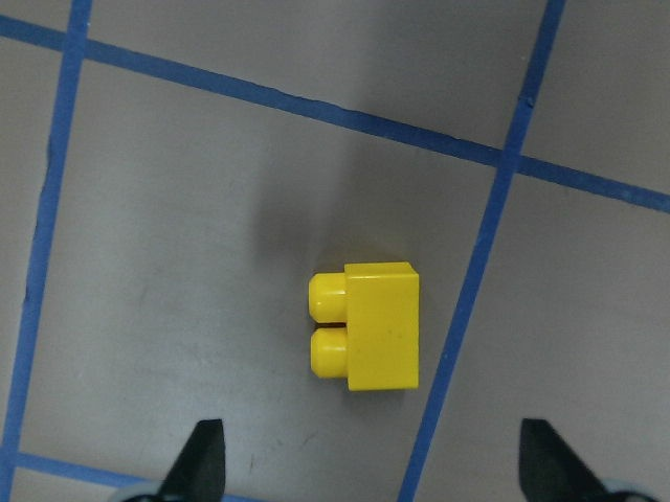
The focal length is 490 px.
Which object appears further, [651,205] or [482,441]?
[482,441]

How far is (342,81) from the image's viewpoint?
0.836 ft

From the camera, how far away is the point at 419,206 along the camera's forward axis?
269 millimetres

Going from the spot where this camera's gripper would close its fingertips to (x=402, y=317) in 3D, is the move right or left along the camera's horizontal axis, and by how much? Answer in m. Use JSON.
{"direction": "right", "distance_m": 0.021}

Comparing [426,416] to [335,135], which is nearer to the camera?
[335,135]

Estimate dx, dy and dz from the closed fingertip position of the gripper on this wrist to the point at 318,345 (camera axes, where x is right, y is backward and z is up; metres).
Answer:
(-0.022, -0.097, 0.008)

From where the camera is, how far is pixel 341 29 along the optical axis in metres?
0.250

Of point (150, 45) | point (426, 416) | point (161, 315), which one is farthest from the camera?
point (426, 416)

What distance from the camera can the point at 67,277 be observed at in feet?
0.872

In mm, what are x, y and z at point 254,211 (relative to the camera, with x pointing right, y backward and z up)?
(-45, -265, 23)

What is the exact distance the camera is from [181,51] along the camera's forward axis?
24.8 centimetres

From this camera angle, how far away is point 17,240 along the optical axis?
0.855 feet

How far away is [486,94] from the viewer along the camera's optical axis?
0.854ft

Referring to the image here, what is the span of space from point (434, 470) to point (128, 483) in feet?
0.611

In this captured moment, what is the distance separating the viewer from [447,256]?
27.6 centimetres

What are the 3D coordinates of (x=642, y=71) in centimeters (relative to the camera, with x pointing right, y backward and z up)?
(16.6, -26.3, 9.9)

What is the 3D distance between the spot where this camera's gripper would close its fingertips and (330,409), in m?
0.135

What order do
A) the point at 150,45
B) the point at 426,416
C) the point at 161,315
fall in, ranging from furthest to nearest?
the point at 426,416 → the point at 161,315 → the point at 150,45

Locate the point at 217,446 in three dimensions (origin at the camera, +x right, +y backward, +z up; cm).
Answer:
(-3.4, -13.7, -5.5)

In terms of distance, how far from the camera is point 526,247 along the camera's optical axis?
0.910 ft

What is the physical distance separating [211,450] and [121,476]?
0.201 meters

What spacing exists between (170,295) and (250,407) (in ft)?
0.265

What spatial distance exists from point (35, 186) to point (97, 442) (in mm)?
151

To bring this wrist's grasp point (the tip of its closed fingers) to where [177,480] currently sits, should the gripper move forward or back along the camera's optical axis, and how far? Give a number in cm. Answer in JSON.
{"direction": "back", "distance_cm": 4.8}

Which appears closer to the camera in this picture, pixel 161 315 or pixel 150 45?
pixel 150 45

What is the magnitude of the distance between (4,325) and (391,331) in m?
0.213

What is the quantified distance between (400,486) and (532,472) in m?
0.187
